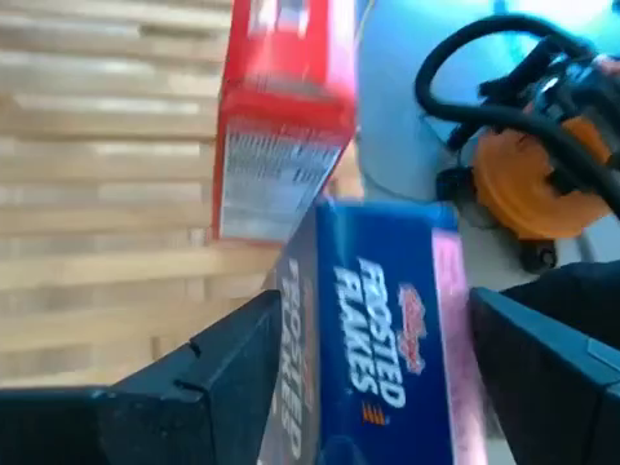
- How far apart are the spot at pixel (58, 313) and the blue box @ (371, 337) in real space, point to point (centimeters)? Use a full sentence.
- The real-world distance between the spot at pixel (58, 313) and the blue box @ (371, 337) is approximately 16.9 centimeters.
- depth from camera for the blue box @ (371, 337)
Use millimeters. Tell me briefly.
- The blue box @ (371, 337) sits 89 millimeters from the camera.
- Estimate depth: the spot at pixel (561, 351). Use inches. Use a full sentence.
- In this image, the depth of the spot at pixel (561, 351) is roughly 2.6 inches.
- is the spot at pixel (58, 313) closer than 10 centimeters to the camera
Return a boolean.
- false
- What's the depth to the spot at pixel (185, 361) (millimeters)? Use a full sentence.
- The camera sees the spot at pixel (185, 361) at a depth of 68 millimeters.
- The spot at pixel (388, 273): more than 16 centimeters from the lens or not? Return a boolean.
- false
